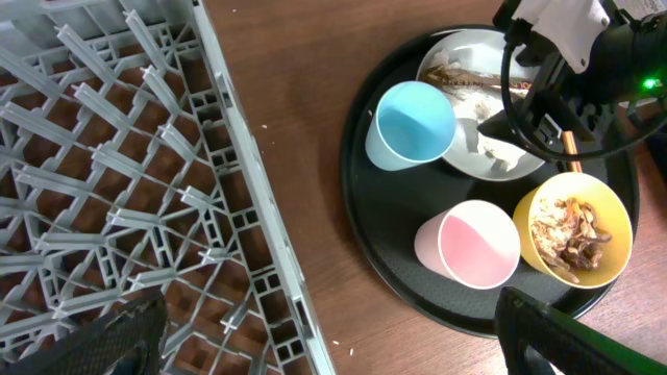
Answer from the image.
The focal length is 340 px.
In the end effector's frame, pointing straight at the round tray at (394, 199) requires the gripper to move down.
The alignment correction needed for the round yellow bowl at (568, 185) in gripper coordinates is 10.3 inches to the right and 3.6 inches down.
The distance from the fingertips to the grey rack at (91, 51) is 13.6 inches.
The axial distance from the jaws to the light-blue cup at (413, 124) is 10.9 inches.
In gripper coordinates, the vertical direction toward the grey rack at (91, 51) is up.
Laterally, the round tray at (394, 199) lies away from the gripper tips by 2.7 inches to the right.
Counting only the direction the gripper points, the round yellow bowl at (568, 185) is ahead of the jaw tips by 10.6 inches.
